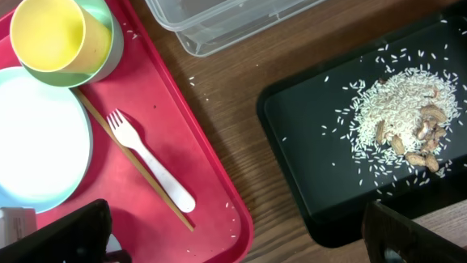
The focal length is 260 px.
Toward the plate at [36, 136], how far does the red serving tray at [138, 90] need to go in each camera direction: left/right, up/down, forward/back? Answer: 139 mm left, then 59 mm down, then 13 mm forward
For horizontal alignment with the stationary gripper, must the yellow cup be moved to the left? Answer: no
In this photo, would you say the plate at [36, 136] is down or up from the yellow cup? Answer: down
